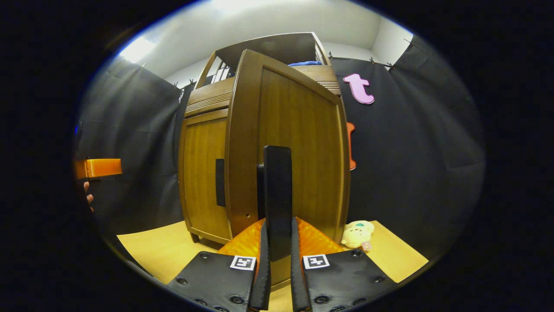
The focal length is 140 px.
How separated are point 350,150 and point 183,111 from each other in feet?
4.808

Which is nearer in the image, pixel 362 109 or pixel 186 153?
pixel 186 153

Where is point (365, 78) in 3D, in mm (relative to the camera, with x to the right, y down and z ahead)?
(664, -701, 727)

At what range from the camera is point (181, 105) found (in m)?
1.078

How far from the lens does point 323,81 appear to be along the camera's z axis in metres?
0.341

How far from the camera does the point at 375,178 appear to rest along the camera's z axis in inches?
27.30

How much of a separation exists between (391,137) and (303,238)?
941 millimetres

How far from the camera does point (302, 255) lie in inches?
2.91

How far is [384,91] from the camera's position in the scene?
2.237 feet

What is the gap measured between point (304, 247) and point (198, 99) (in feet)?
1.982

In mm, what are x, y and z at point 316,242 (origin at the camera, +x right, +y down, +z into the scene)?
(31, 75, 89)

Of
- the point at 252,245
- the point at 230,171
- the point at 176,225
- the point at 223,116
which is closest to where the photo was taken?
the point at 252,245

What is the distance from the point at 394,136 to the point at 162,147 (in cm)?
178.8

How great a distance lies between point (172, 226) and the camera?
554 millimetres

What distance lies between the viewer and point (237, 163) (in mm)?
149

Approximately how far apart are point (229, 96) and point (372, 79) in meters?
1.041

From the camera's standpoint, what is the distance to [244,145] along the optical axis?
0.513 ft

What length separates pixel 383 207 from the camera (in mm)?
651

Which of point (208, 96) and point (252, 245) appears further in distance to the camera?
point (208, 96)

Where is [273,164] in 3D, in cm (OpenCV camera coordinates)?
(-0.4, 0.5, 13.1)

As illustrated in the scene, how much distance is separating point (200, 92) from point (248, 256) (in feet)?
2.020

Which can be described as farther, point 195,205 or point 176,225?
point 176,225

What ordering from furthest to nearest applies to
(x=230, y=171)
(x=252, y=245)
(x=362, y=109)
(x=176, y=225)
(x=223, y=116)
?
(x=362, y=109) → (x=176, y=225) → (x=223, y=116) → (x=230, y=171) → (x=252, y=245)
